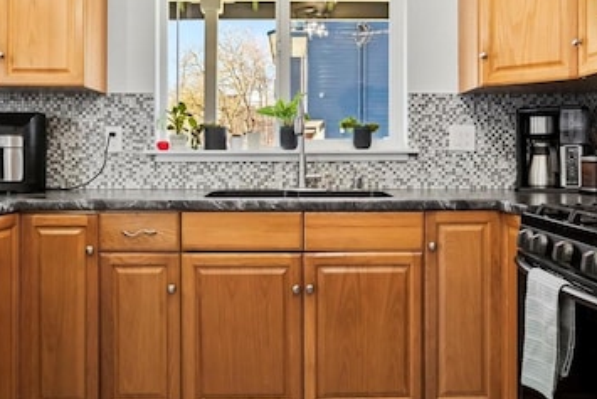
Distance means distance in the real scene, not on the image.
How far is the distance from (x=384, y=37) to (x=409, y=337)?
1.51m

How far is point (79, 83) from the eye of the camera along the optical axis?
269 cm

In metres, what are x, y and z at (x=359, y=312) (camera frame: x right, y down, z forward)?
(0.23, 0.42, 2.41)

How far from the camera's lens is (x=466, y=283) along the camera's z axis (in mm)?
2396

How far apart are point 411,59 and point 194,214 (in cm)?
134

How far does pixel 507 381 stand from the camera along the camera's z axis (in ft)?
7.72

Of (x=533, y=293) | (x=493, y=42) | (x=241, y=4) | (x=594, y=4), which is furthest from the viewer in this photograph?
(x=241, y=4)

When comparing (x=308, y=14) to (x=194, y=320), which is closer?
(x=194, y=320)

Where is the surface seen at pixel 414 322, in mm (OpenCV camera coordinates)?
(442, 462, 2409)

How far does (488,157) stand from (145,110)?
1.68 metres

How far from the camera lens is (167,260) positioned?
2.42m

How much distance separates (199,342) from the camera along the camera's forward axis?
2.42 meters

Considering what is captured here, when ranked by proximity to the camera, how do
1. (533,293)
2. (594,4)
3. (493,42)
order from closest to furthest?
1. (533,293)
2. (594,4)
3. (493,42)

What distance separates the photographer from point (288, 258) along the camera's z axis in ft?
7.87

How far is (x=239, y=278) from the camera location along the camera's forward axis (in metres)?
2.41

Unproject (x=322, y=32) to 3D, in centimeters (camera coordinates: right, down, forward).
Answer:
(12, -85, 311)

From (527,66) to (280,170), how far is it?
4.01ft

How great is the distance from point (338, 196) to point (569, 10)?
3.95ft

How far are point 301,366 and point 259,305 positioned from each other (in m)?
0.28

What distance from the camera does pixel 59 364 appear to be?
244 cm

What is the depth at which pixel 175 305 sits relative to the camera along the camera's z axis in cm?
242

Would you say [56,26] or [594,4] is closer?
[594,4]

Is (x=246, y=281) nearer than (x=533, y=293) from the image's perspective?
No
